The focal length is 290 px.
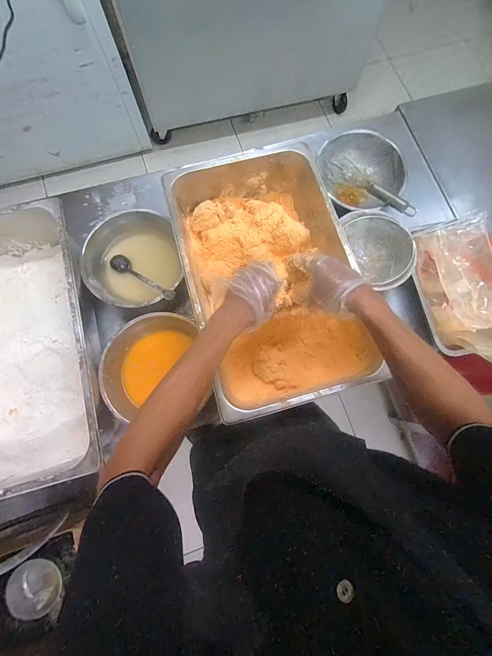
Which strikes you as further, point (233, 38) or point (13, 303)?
point (233, 38)

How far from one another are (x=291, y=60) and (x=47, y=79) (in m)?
1.44

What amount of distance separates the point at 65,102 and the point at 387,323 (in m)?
1.94

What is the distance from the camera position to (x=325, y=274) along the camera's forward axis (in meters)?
0.43

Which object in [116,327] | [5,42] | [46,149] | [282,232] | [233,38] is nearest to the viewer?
[282,232]

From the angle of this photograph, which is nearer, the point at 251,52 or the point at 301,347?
the point at 301,347

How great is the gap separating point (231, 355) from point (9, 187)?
1980mm

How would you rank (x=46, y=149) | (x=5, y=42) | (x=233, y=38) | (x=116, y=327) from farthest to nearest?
(x=233, y=38) → (x=46, y=149) → (x=5, y=42) → (x=116, y=327)

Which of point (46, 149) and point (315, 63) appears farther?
point (315, 63)

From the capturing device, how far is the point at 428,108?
2.764ft

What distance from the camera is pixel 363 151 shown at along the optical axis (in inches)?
29.76

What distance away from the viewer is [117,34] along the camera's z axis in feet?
4.37

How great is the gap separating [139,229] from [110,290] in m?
0.16

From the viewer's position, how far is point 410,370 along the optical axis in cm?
39.6

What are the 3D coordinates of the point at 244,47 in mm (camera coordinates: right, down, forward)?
(-8, -1820, 1848)

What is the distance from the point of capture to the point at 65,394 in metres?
0.63

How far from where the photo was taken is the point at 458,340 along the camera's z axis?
0.62m

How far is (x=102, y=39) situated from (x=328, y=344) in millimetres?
1701

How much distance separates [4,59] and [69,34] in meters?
0.32

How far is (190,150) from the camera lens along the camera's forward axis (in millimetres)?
1965

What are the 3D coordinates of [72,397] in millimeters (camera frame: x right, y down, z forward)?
(-383, 153, 629)

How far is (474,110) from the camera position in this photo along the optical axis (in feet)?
2.71

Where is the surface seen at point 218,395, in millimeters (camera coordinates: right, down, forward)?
(-49, 119, 502)
